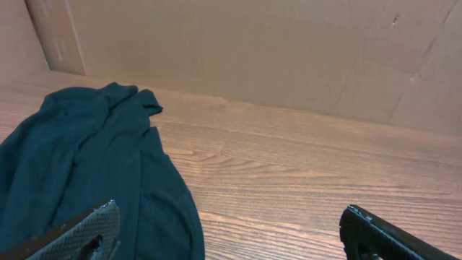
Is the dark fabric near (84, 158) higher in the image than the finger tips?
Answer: Yes.
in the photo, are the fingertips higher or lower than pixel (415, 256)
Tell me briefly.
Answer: In the photo, the fingertips appear higher than pixel (415, 256).
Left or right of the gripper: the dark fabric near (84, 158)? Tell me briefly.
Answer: I'd say left.
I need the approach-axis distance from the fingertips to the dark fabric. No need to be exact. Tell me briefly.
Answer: 21 centimetres.
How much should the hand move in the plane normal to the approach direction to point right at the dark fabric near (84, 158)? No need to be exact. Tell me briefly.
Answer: Shift 21 centimetres to the left and 11 centimetres down.
